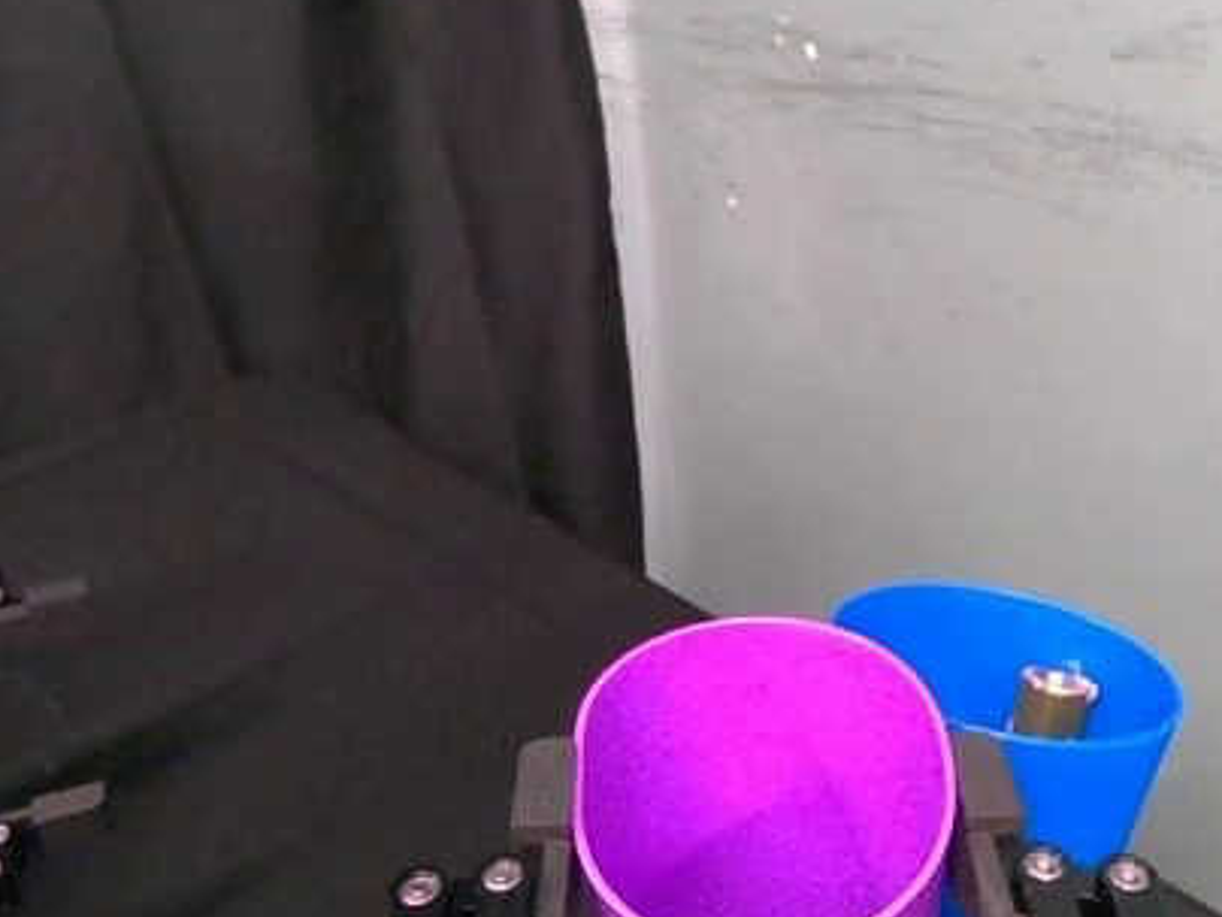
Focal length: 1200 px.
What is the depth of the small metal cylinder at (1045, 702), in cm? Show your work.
True size ≈ 1.7 cm
Edges: (1019, 697), (1090, 711)
Size in pixels = √((1090 - 1019)² + (711 - 697)²) = 72 px
Distance = focal length · true size / size in pixels = 1200 · 1.7 / 72 = 28.3 cm
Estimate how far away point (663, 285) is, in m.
0.959
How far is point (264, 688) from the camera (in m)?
0.523
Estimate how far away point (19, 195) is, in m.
0.719
